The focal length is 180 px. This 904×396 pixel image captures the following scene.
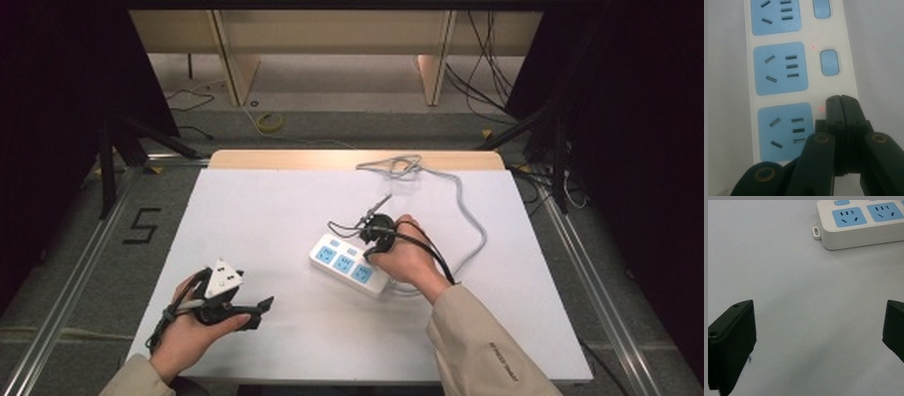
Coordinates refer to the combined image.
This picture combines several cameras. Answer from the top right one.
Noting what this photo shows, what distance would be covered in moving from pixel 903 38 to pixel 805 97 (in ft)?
0.34

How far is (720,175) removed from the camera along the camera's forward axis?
0.14 meters

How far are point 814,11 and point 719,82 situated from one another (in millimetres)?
95

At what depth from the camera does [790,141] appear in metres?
0.11

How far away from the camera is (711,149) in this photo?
14.6 cm

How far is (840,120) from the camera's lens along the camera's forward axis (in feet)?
0.25

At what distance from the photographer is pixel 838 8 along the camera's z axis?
0.12m

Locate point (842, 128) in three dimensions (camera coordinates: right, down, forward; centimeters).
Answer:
(1.6, 1.3, 7.5)

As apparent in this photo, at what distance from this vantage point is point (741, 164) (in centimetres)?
14.2

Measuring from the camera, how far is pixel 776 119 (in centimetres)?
11.5

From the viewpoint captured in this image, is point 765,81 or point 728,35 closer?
point 765,81

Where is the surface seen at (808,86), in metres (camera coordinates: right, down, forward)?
(0.002, -0.008, 0.116)

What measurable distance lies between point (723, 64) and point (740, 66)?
0.051 feet

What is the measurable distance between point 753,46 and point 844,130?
87 mm

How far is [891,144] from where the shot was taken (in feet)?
0.21

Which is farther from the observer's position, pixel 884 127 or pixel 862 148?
pixel 884 127

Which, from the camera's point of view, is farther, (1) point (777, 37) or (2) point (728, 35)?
(2) point (728, 35)
